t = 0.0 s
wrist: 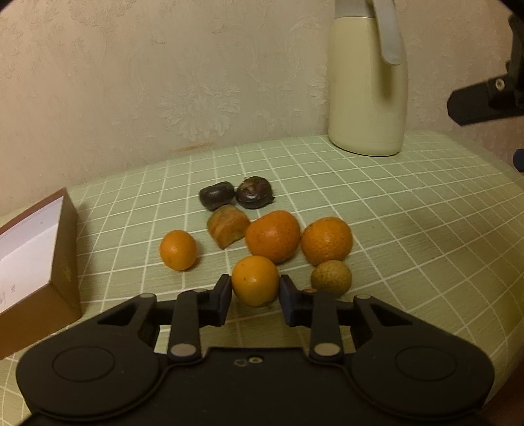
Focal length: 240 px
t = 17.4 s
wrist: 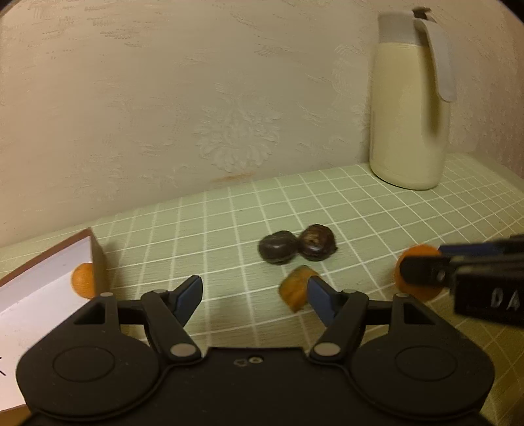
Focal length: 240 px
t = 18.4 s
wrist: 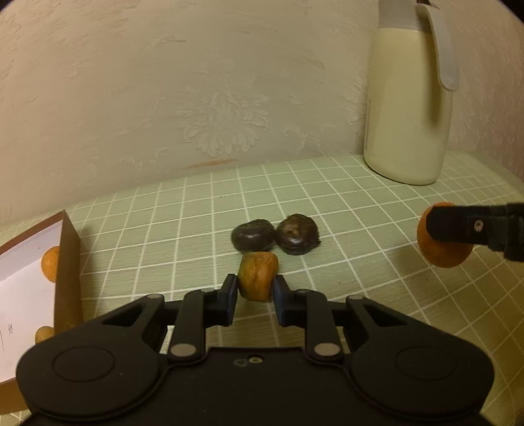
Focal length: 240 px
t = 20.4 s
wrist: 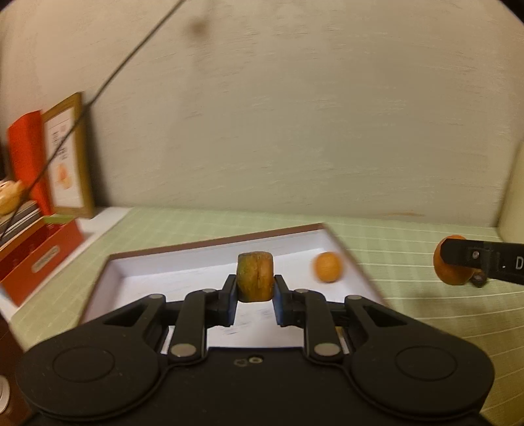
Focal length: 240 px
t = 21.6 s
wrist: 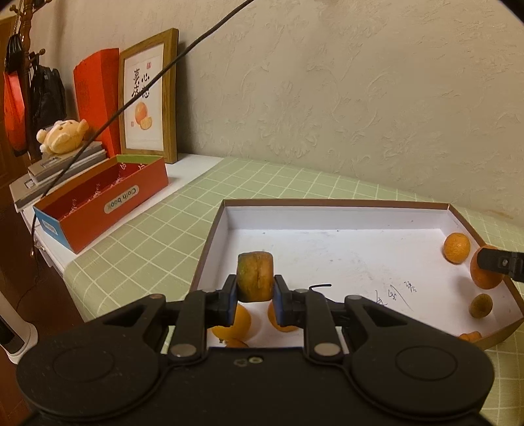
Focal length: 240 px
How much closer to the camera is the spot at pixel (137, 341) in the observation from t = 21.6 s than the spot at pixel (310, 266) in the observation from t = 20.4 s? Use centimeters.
27.4

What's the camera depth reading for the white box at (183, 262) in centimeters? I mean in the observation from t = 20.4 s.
33.7

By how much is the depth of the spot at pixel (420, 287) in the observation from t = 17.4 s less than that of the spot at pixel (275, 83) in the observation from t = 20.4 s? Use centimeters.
26.0

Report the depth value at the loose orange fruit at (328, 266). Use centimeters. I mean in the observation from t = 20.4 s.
28.8

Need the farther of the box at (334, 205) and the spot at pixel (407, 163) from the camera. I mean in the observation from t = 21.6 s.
spot at pixel (407, 163)

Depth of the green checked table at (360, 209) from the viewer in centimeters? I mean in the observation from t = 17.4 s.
28.9

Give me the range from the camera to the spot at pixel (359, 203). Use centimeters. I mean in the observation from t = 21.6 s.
29.5

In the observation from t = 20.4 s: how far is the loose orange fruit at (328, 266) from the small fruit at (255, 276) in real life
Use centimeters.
17.3

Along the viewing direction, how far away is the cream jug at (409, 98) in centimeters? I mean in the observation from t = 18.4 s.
22.7

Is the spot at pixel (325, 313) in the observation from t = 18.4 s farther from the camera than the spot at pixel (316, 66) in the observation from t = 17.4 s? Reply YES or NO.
NO

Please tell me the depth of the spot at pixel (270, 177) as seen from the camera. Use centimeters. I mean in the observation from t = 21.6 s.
44.4

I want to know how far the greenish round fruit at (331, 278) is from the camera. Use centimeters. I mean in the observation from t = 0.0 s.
14.9

